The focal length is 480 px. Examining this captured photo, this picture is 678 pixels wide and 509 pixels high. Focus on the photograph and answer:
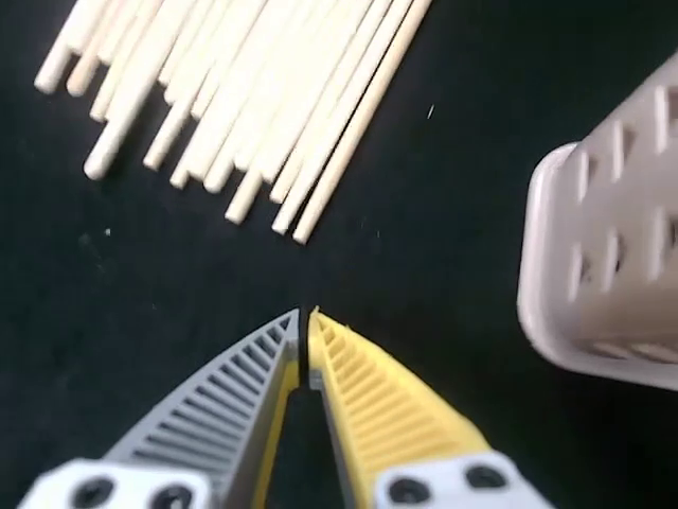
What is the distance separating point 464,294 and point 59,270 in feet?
0.419

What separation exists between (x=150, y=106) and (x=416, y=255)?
102 mm

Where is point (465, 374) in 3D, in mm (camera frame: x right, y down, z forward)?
(42, 39, 147)

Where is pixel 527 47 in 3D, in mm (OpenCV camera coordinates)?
(70, -71, 170)

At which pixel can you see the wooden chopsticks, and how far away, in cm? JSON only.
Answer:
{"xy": [245, 95], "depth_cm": 16.3}

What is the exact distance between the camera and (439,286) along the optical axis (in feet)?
0.501

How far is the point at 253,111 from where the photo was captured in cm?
16.2

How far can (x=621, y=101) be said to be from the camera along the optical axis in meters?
0.166

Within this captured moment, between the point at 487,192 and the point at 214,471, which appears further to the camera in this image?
the point at 487,192

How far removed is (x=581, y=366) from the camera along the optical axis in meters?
0.144

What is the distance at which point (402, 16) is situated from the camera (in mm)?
170

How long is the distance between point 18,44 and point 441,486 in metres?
0.191

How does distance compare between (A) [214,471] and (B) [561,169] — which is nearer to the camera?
(A) [214,471]

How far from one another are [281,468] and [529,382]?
7.9 centimetres

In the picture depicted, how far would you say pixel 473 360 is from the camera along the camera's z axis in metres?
0.148

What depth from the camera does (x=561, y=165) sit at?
15.4cm

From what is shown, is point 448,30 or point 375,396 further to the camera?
point 448,30

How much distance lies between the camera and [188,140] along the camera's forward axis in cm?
16.1
